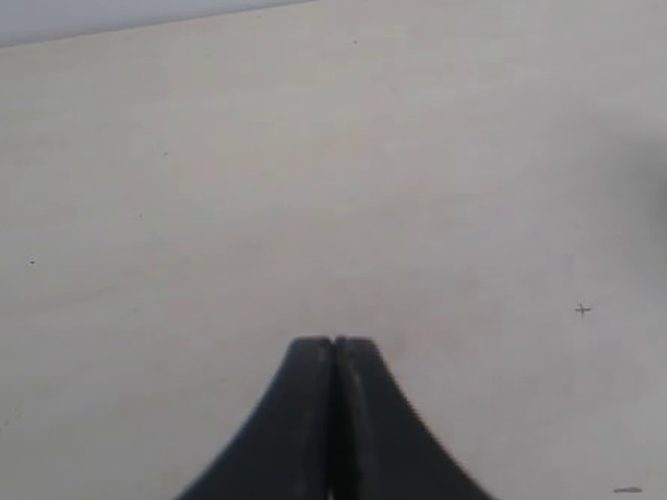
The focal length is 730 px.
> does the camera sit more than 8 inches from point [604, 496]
yes
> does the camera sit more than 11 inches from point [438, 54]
yes
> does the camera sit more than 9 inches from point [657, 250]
yes
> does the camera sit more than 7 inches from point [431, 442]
no
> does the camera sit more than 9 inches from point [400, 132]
yes
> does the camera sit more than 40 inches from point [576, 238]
no
